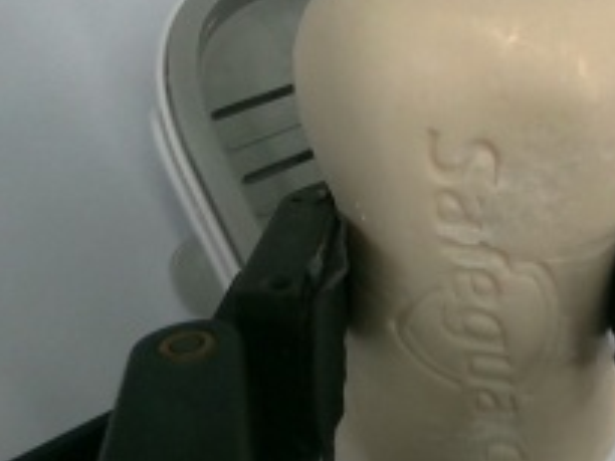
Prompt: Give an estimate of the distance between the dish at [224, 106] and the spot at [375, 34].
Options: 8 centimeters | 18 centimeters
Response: 8 centimeters

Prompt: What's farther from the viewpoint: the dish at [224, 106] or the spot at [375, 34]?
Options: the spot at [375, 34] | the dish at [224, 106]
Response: the dish at [224, 106]

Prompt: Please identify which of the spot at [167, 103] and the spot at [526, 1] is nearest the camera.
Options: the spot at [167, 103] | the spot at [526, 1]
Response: the spot at [526, 1]

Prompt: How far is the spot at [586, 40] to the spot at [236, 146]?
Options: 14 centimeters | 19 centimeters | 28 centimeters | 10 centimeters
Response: 10 centimeters

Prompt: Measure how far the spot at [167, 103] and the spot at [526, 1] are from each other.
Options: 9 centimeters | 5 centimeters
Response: 9 centimeters

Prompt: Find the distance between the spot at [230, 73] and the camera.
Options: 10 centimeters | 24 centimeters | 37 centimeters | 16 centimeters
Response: 16 centimeters

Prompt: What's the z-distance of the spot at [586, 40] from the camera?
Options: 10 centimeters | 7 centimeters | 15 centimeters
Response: 7 centimeters

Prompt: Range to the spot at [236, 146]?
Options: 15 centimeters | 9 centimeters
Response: 15 centimeters

